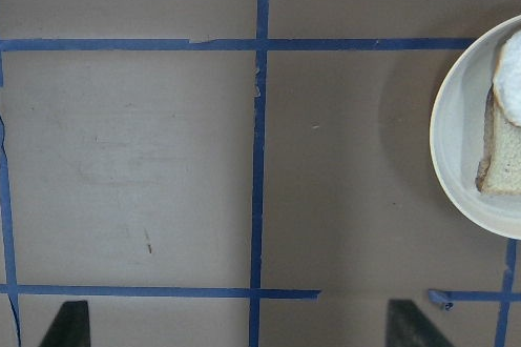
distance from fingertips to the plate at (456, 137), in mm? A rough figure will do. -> Roughly 355 millimeters.
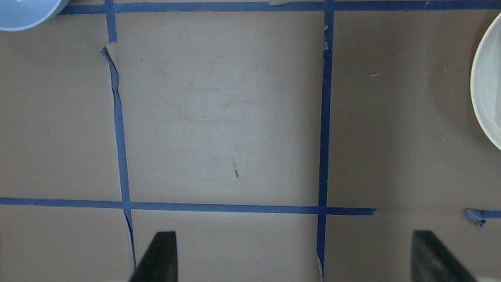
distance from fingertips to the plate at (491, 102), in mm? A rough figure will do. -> Roughly 350 millimeters.
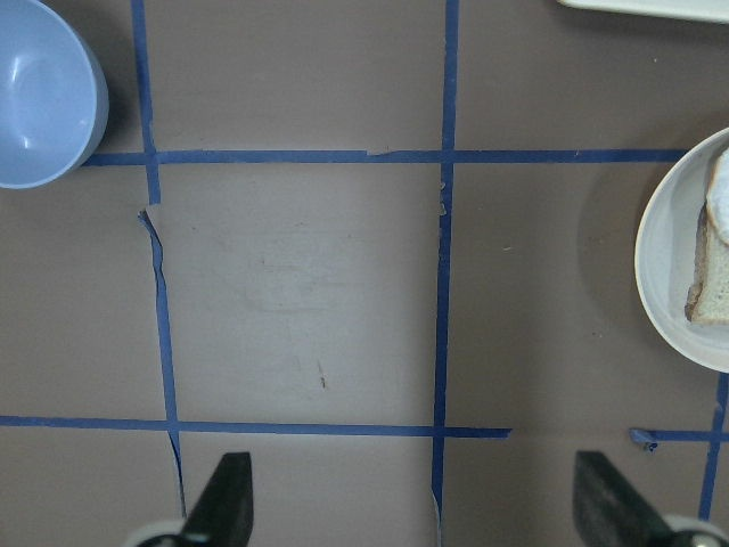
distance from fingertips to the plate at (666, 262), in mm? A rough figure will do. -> Roughly 354 millimeters.
